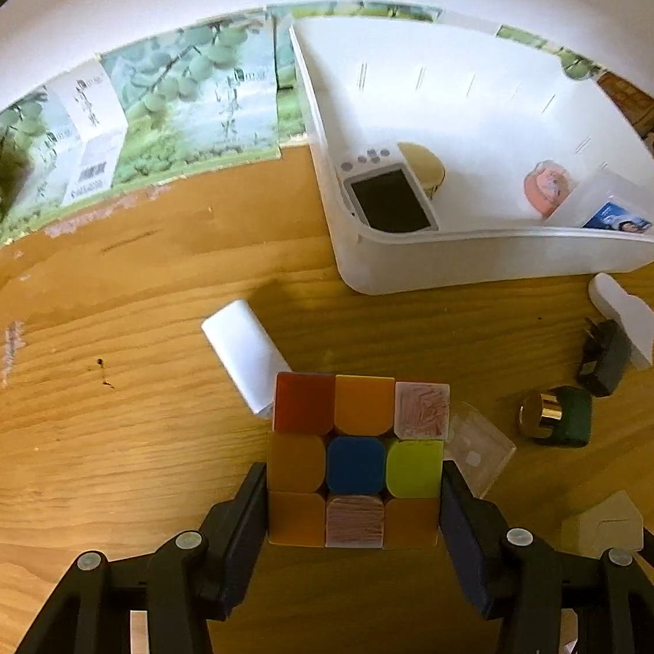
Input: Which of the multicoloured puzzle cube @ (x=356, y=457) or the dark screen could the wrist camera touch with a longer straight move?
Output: the dark screen
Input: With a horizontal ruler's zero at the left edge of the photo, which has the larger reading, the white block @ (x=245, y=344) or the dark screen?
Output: the dark screen
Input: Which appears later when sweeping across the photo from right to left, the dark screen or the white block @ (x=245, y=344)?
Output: the white block
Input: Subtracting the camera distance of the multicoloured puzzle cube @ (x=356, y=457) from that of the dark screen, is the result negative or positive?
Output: positive
